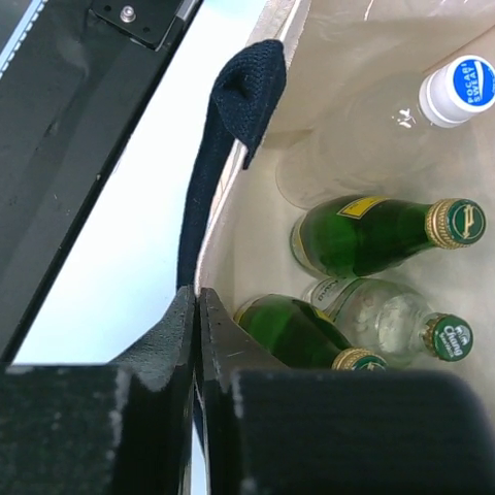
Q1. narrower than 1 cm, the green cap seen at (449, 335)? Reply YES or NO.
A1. NO

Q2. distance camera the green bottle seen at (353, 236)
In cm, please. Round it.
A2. 29

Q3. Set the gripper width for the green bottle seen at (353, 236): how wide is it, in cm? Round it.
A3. 5

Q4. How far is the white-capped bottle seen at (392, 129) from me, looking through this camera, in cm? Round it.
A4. 24

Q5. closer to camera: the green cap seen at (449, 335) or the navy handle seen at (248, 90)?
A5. navy handle

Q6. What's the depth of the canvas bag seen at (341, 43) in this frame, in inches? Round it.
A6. 9

